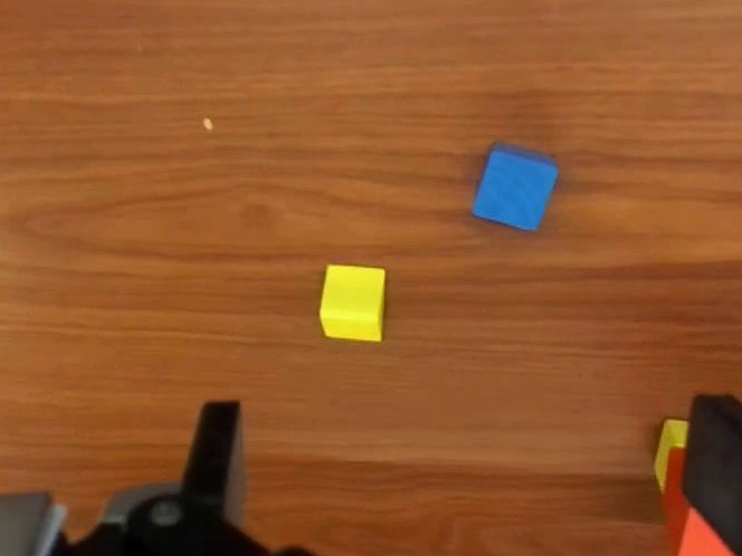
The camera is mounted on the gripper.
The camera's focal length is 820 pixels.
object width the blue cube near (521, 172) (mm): 31
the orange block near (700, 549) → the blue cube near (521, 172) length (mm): 179
